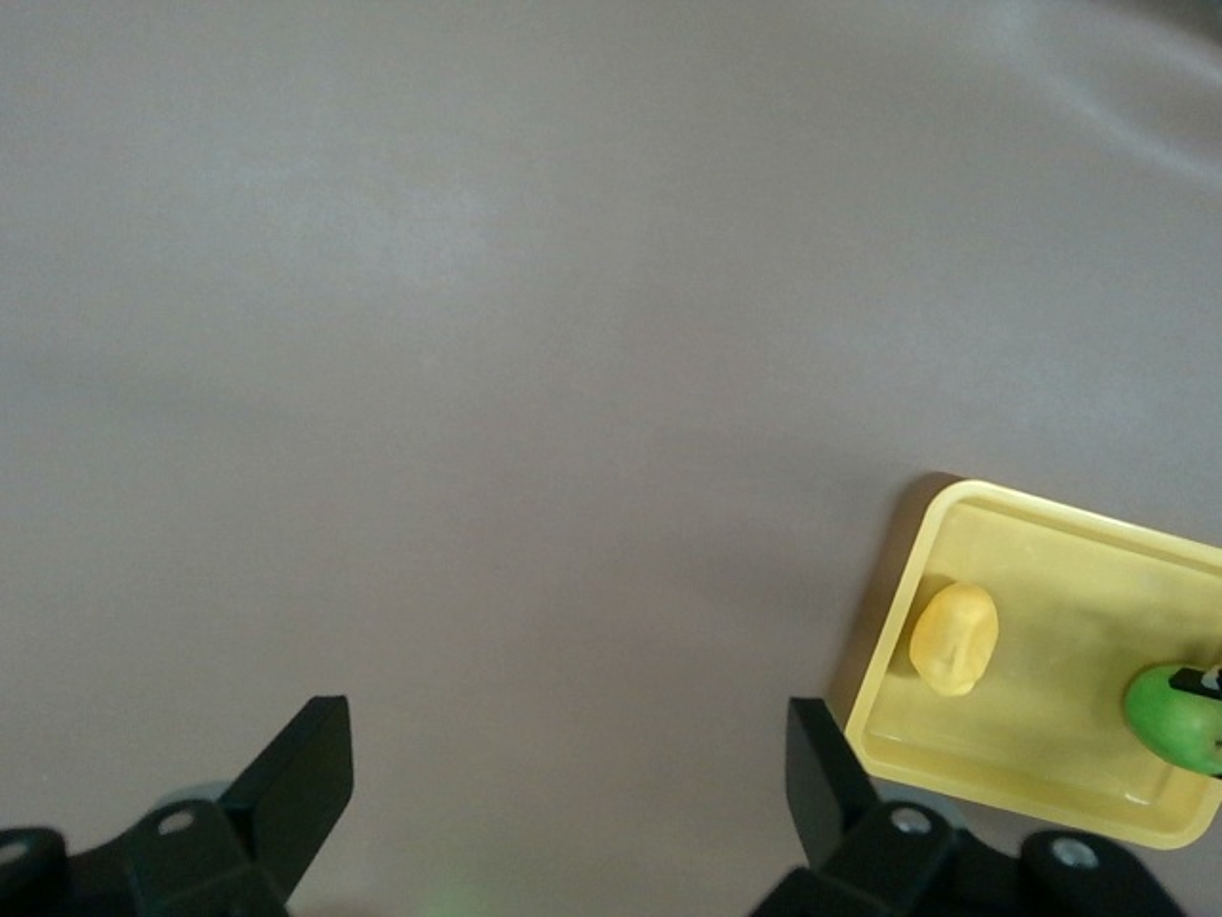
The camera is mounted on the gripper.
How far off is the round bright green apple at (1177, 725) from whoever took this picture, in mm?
573

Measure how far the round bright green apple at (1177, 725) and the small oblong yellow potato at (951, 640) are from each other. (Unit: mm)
186

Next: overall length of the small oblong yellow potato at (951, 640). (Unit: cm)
9.0

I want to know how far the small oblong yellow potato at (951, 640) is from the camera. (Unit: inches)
22.8

